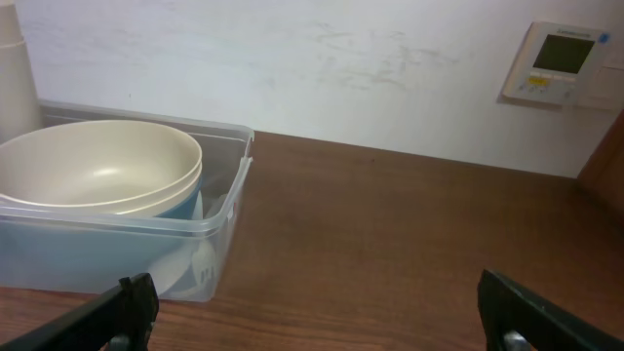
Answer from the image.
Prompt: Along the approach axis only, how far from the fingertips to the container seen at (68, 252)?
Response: 11.4cm ahead.

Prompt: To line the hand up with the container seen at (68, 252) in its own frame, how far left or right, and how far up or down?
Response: It's 17.9cm to the left and 7.8cm down in the gripper's frame.

